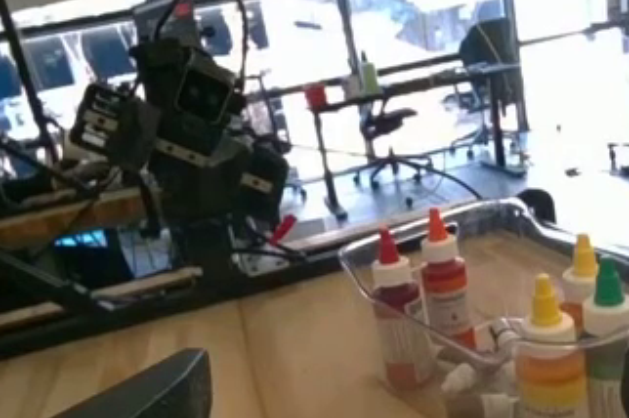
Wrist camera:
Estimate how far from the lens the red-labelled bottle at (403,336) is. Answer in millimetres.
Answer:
478
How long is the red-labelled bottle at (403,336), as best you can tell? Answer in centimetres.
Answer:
12.4
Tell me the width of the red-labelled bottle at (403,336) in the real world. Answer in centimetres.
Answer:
3.6
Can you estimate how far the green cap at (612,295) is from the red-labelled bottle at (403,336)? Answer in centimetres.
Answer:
18.0
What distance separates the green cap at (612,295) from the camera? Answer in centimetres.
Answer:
33.4
